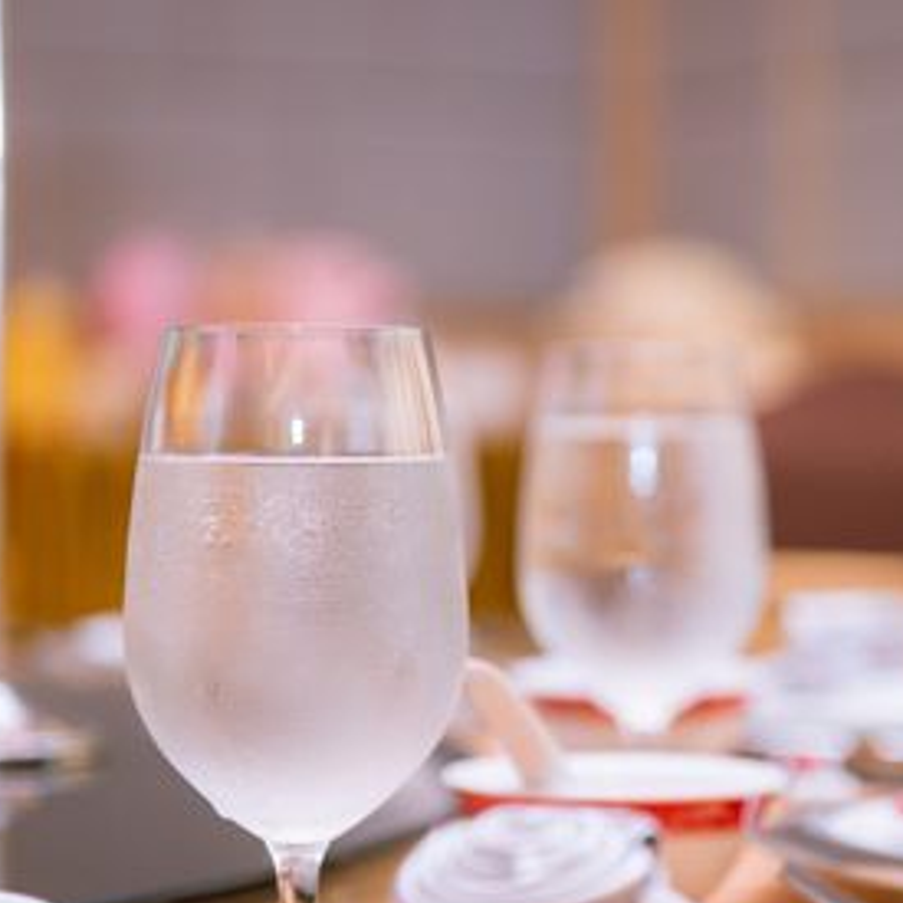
| distance from point 418,398 to the small white bowl near 648,789 (m) | 0.3 |
| the small white bowl near 648,789 depth from viewpoint (m) | 1.4 |
| point 694,566 camera depth (m) | 1.6 |
| farthest of point 297,756 and point 668,632 | point 668,632 |
| point 418,398 range from camera (m) | 1.2 |
